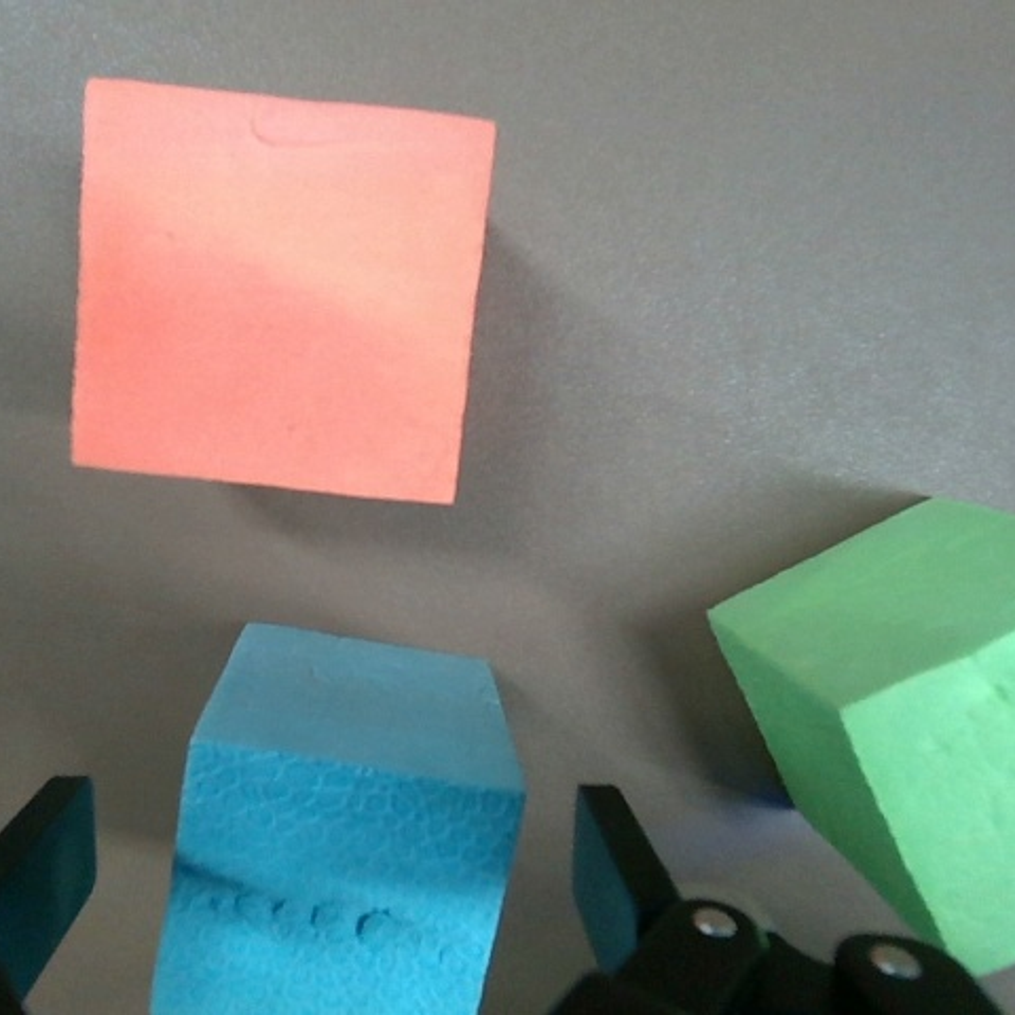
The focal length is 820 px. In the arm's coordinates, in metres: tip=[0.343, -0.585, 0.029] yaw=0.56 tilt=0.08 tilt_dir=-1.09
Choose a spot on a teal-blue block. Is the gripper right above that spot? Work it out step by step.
Teal-blue block: at (339, 825)
Spot straight below the gripper: (335, 826)
Error right in the picture ≈ 0.004 m
Error up in the picture ≈ 0.015 m
Picture right, in the arm's axes = (cos(yaw), sin(yaw)) = (cos(0.56), sin(0.56)) = (0.847, 0.531)
Picture up, in the arm's axes = (-sin(yaw), cos(yaw)) = (-0.531, 0.847)
Move = error right * picture right + error up * picture up = 0.004 * (0.847, 0.531) + 0.015 * (-0.531, 0.847) = (-0.005, 0.015) m
Target = tip + move = (0.343, -0.585) + (-0.005, 0.015) = (0.338, -0.570) m
Length of the move = sqrt((-0.005)^2 + 0.015^2) = 0.016 m
Lined up (within 0.02 m)? 0.016 < 0.02, so yes
